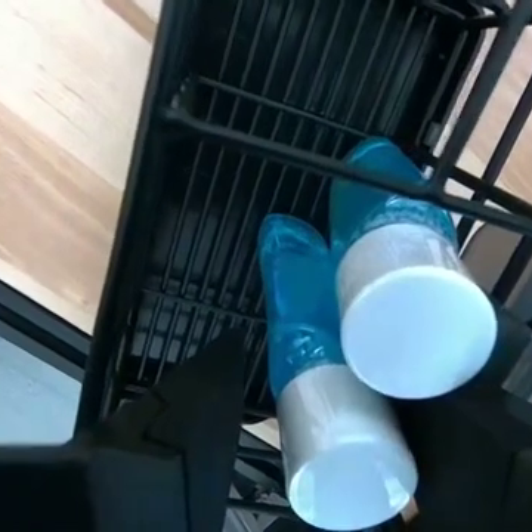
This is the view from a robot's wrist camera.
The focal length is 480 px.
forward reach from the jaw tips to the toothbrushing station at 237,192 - 6.0cm
